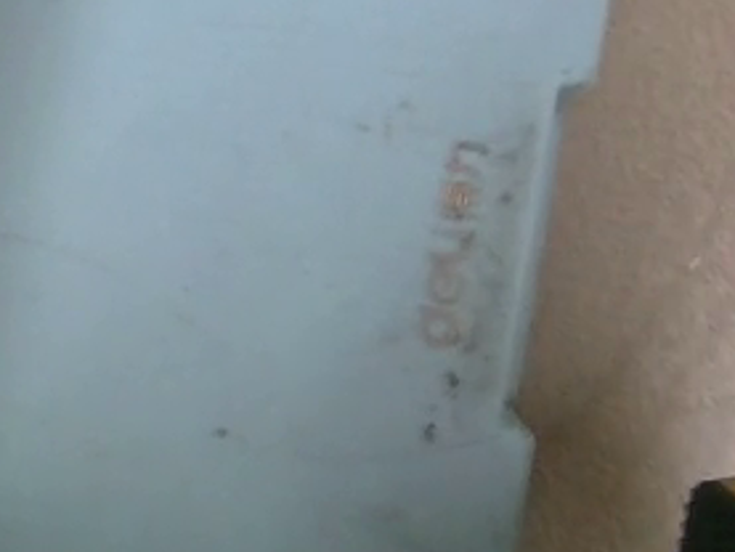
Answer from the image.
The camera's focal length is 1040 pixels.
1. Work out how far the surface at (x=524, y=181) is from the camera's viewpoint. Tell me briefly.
About 9.5 cm from the camera.
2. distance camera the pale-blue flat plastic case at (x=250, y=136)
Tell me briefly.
Approximately 9.3 cm.
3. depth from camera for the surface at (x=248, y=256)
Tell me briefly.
9.4 cm from the camera.
